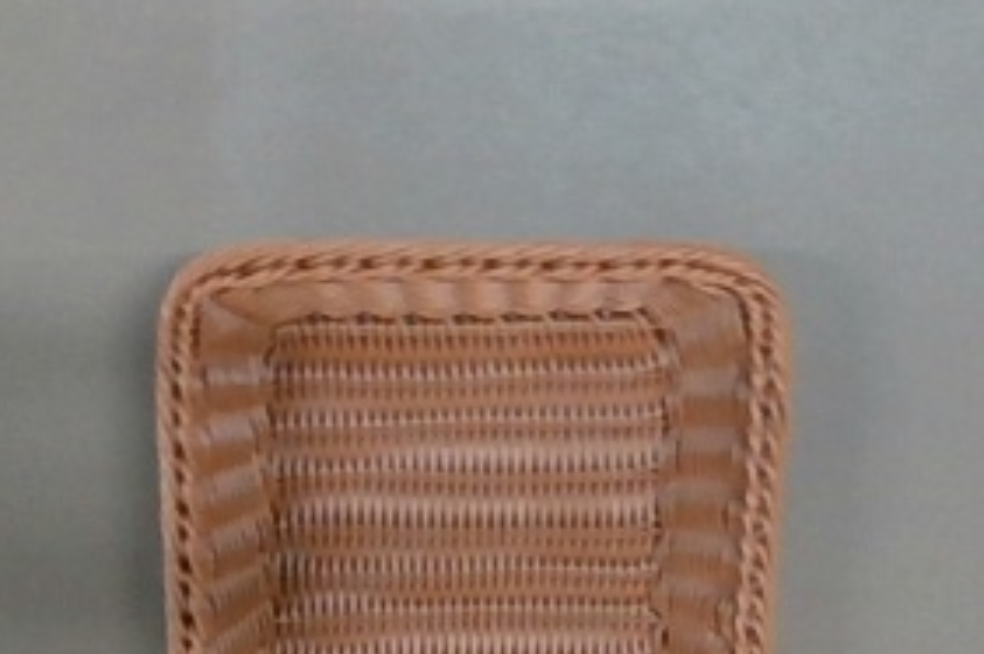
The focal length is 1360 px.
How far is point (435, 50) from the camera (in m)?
0.551
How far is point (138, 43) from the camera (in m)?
0.545
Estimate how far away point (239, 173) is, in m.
0.558
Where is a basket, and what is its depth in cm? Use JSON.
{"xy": [470, 473], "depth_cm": 58.7}
